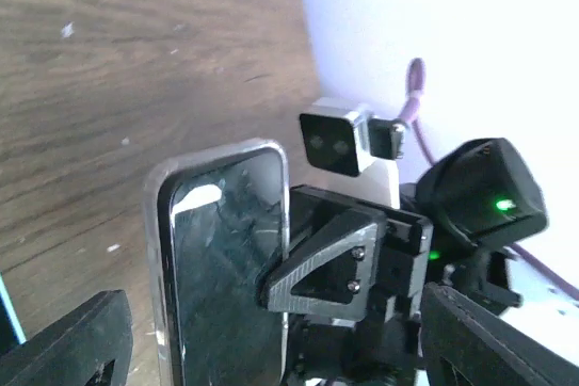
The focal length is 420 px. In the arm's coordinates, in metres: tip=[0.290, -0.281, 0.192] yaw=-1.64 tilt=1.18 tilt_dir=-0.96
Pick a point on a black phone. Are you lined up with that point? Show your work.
Black phone: pixel (218, 228)
Going straight down, the gripper lands: left of the image
Gap right in the image ≈ 0.060 m
Gap up in the image ≈ 0.021 m
Image right, in the arm's axes = (cos(yaw), sin(yaw)) = (cos(-1.64), sin(-1.64)) = (-0.069, -0.998)
Image up, in the arm's axes = (-sin(yaw), cos(yaw)) = (0.998, -0.069)
Move = gap right × image right + gap up × image up = 0.060 × (-0.069, -0.998) + 0.021 × (0.998, -0.069) = (0.017, -0.061) m
New position = tip + move = (0.290, -0.281) + (0.017, -0.061) = (0.307, -0.342) m
Distance to move = √(0.017² + (-0.061)²) = 0.063 m
Lined up (within 0.02 m)? 0.063 ≥ 0.02, so no
